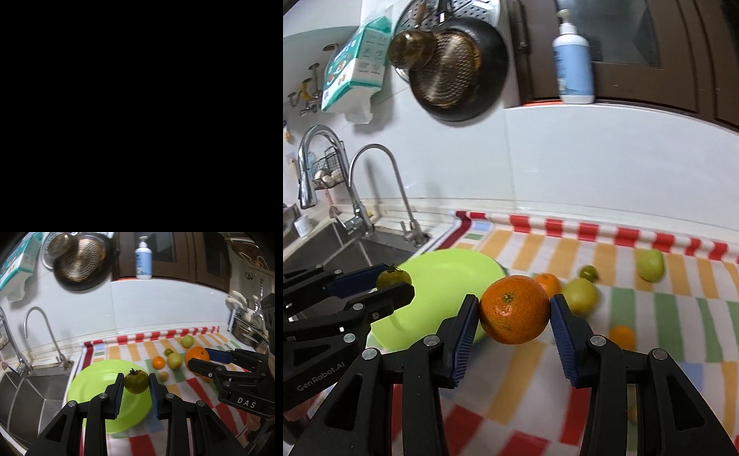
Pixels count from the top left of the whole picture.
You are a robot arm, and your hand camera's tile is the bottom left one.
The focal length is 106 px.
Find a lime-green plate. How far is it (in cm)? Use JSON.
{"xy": [96, 387], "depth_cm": 25.4}
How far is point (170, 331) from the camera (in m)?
0.427
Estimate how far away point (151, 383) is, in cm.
10.0
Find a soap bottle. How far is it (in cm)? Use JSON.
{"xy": [143, 258], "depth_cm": 26.9}
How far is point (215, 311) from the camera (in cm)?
43.9
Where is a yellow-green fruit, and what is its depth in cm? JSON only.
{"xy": [174, 360], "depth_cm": 28.4}
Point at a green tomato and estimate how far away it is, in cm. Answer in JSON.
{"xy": [136, 381], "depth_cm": 10.7}
